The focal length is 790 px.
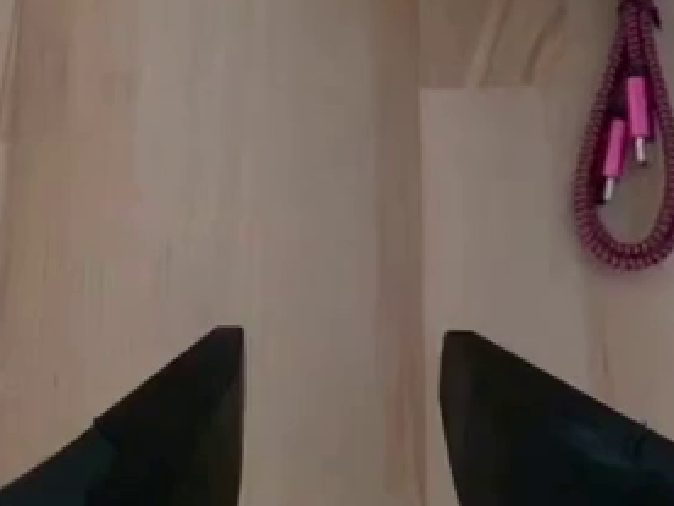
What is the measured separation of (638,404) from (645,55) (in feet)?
0.348

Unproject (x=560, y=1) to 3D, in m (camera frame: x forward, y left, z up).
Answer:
(0.260, -0.072, 0.082)

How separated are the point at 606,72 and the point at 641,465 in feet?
0.670

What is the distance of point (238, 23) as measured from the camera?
0.869ft

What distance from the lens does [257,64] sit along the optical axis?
262 mm

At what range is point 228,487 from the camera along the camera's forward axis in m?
0.099

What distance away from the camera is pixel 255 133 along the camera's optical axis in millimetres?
257

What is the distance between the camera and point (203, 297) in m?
0.248

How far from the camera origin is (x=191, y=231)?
0.828 feet

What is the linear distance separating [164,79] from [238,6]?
35 millimetres

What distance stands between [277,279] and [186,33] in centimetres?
9.1

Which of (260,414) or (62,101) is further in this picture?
(62,101)

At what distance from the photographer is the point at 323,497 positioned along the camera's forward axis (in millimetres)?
236

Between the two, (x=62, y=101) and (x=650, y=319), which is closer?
(x=650, y=319)

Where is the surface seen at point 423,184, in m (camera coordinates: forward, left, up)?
(0.251, -0.027, 0.022)

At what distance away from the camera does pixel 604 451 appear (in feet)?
0.242
